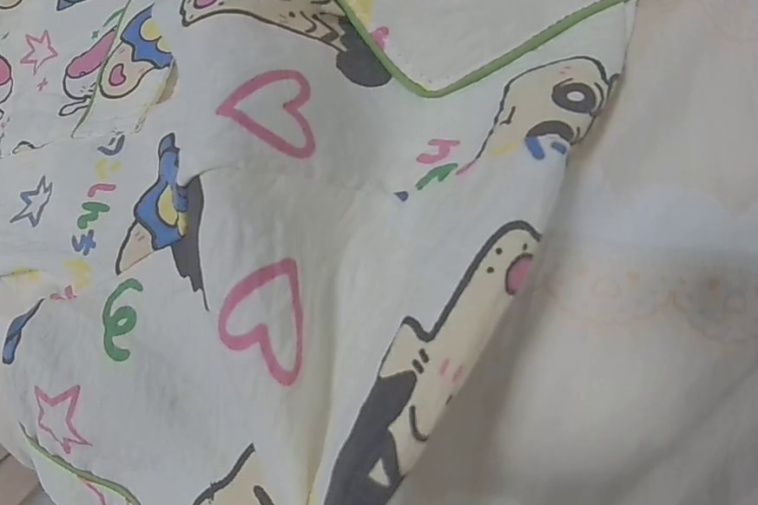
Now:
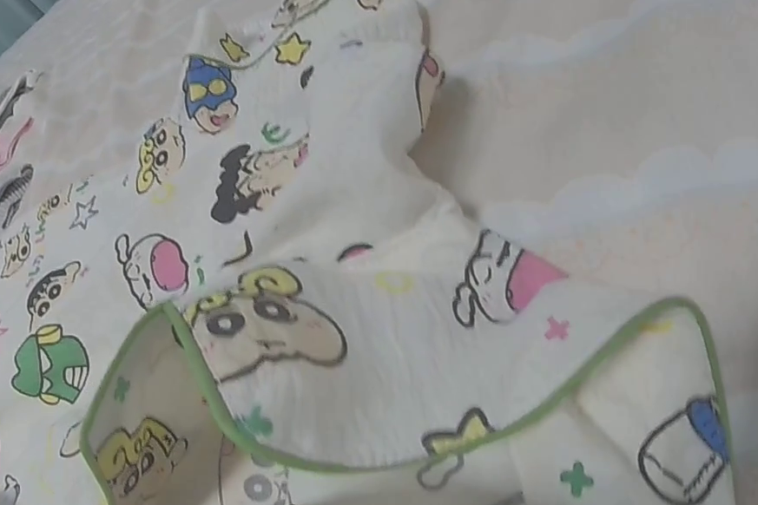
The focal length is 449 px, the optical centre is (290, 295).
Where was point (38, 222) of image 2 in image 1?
out of view
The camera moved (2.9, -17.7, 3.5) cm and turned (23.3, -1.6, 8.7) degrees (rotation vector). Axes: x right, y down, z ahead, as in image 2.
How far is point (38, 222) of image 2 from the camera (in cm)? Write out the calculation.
Same point in image 1: out of view, so can't triangulate
Estimated depth ≈ 30.9 cm
